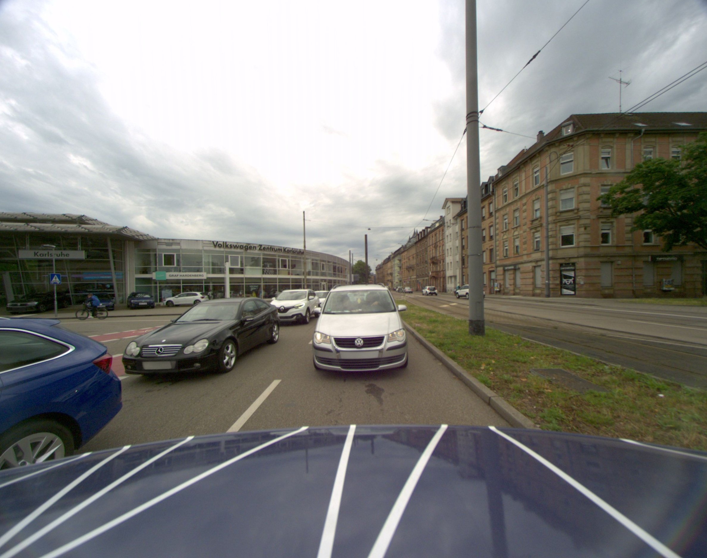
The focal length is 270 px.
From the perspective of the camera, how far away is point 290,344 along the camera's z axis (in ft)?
27.1

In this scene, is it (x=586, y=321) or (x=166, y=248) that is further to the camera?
(x=166, y=248)

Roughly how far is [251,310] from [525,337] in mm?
8307

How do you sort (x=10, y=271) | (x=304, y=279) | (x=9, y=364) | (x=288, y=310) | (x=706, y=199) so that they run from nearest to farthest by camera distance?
(x=9, y=364), (x=288, y=310), (x=706, y=199), (x=10, y=271), (x=304, y=279)

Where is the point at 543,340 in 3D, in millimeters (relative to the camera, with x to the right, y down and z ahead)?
(5630, 1829, 7950)

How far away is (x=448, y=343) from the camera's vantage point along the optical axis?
717 centimetres

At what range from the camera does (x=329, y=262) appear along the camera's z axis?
1873 inches

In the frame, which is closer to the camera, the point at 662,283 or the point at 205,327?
the point at 205,327

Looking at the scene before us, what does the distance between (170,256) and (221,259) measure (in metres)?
5.88

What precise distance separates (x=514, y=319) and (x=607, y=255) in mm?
20813

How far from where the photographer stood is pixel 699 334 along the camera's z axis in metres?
8.43

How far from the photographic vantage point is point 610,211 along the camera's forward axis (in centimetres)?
2543

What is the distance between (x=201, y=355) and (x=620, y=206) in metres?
28.3

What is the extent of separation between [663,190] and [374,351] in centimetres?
2499

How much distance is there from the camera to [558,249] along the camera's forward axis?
87.3 ft

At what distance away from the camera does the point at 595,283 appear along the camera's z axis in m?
25.2

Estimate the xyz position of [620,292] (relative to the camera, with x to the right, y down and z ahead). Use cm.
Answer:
(2486, 132, 2524)

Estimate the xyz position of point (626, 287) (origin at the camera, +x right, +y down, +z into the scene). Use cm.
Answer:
(2535, 87, 2514)

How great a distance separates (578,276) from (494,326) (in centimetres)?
2148

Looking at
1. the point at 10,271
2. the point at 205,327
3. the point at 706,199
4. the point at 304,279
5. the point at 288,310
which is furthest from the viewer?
the point at 304,279

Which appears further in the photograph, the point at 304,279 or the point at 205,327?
the point at 304,279

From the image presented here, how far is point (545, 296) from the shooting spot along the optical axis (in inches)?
1097

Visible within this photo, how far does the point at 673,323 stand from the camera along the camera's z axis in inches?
425
